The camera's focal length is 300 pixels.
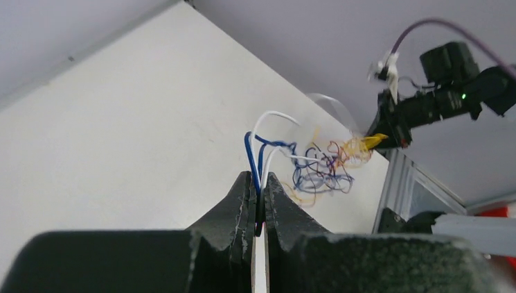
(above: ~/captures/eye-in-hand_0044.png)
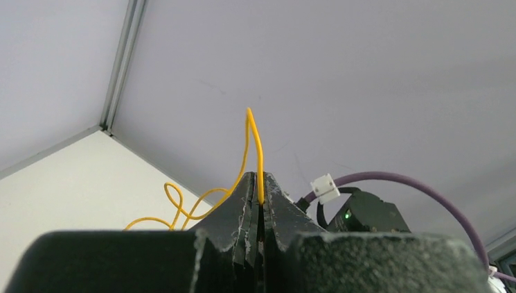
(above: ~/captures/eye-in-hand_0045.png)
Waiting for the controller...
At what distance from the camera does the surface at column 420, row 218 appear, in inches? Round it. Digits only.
29

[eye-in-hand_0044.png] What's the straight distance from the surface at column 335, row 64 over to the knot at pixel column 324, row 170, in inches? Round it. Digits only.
11

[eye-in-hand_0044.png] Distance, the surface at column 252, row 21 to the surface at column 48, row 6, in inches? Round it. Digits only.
18

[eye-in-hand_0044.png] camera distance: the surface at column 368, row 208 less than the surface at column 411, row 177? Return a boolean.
true

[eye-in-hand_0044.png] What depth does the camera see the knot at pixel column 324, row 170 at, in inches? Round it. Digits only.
28

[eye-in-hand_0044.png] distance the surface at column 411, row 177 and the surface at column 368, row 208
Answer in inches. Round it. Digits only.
8

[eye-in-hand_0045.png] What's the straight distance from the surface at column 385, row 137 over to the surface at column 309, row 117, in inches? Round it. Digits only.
7

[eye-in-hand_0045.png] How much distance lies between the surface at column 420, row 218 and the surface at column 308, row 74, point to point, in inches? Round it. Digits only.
17

